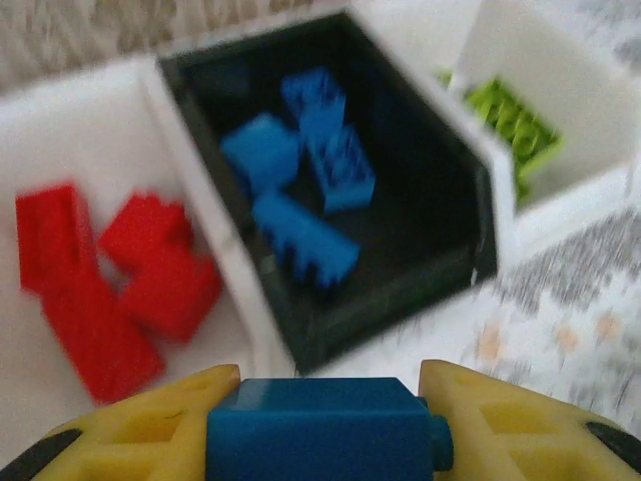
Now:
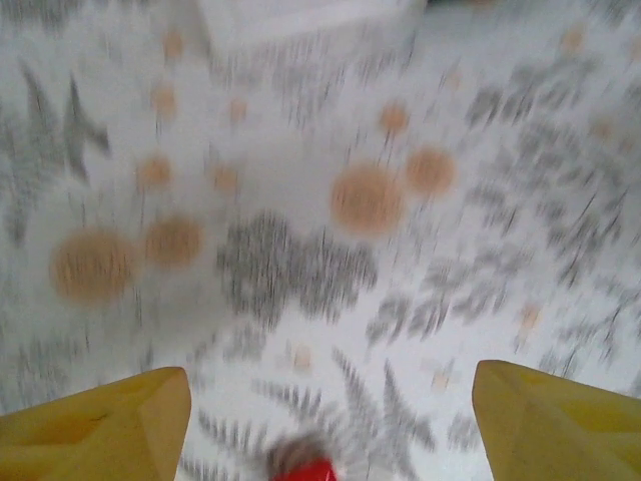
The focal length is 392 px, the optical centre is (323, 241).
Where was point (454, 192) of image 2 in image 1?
out of view
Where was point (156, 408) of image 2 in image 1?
on the gripper
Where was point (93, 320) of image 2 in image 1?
out of view
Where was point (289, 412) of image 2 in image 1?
out of view
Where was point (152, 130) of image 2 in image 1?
out of view
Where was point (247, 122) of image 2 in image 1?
out of view
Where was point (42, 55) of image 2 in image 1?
out of view
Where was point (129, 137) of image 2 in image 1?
out of view
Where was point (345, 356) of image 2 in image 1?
out of view
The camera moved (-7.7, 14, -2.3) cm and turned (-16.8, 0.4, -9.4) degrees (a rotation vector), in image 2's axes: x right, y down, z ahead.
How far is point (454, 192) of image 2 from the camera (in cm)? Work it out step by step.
Same point in image 1: out of view, so can't triangulate
Depth ≈ 22.6 cm
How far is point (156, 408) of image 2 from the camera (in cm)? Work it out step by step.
Same point in image 1: it moves with the camera, so can't triangulate
Depth ≈ 7.8 cm
